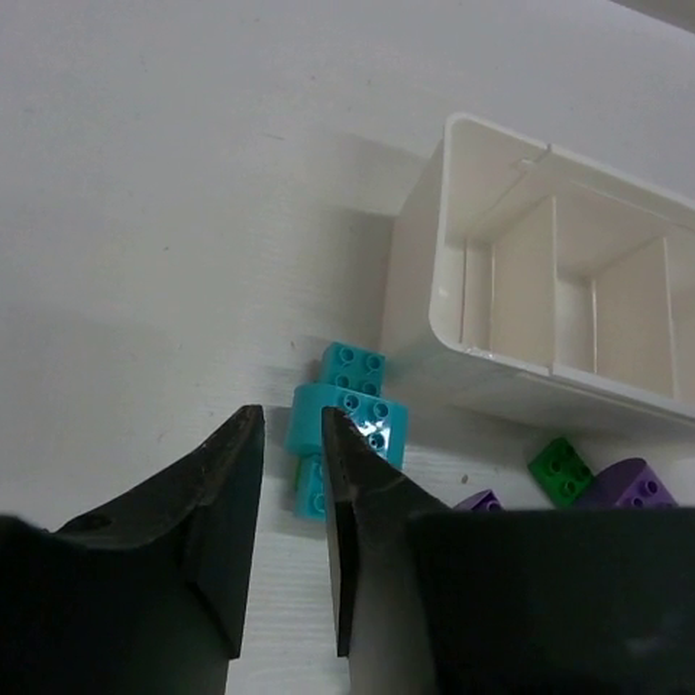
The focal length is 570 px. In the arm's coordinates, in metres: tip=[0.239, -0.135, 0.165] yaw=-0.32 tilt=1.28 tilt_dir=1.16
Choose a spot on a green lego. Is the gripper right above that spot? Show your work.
Green lego: pixel (558, 469)
Spot straight below the gripper: (215, 496)
Offset right in the image ≈ 0.211 m
Offset up in the image ≈ 0.024 m
Image right, in the arm's axes = (cos(yaw), sin(yaw)) = (cos(-0.32), sin(-0.32)) = (0.949, -0.315)
Image up, in the arm's axes = (-sin(yaw), cos(yaw)) = (0.315, 0.949)
Move = offset right · image right + offset up · image up = 0.211 · (0.949, -0.315) + 0.024 · (0.315, 0.949) = (0.208, -0.044) m
Goal = tip + move = (0.239, -0.135) + (0.208, -0.044) = (0.447, -0.179) m
Distance to move = √(0.208² + (-0.044)²) = 0.213 m
Lined up (within 0.02 m)? 0.213 ≥ 0.02, so no
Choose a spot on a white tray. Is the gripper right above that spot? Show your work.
White tray: pixel (571, 297)
Spot straight below the gripper: (215, 496)
Offset right in the image ≈ 0.247 m
Offset up in the image ≈ 0.150 m
Image right, in the arm's axes = (cos(yaw), sin(yaw)) = (cos(-0.32), sin(-0.32)) = (0.949, -0.315)
Image up, in the arm's axes = (-sin(yaw), cos(yaw)) = (0.315, 0.949)
Move = offset right · image right + offset up · image up = 0.247 · (0.949, -0.315) + 0.150 · (0.315, 0.949) = (0.282, 0.065) m
Goal = tip + move = (0.239, -0.135) + (0.282, 0.065) = (0.521, -0.070) m
Distance to move = √(0.282² + 0.065²) = 0.289 m
Lined up (within 0.02 m)? 0.289 ≥ 0.02, so no
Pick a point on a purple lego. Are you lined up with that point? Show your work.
Purple lego: pixel (629, 484)
Spot straight below the gripper: (215, 496)
Offset right in the image ≈ 0.231 m
Offset up in the image ≈ 0.010 m
Image right, in the arm's axes = (cos(yaw), sin(yaw)) = (cos(-0.32), sin(-0.32)) = (0.949, -0.315)
Image up, in the arm's axes = (-sin(yaw), cos(yaw)) = (0.315, 0.949)
Move = offset right · image right + offset up · image up = 0.231 · (0.949, -0.315) + 0.010 · (0.315, 0.949) = (0.222, -0.063) m
Goal = tip + move = (0.239, -0.135) + (0.222, -0.063) = (0.461, -0.198) m
Distance to move = √(0.222² + (-0.063)²) = 0.231 m
Lined up (within 0.02 m)? 0.231 ≥ 0.02, so no
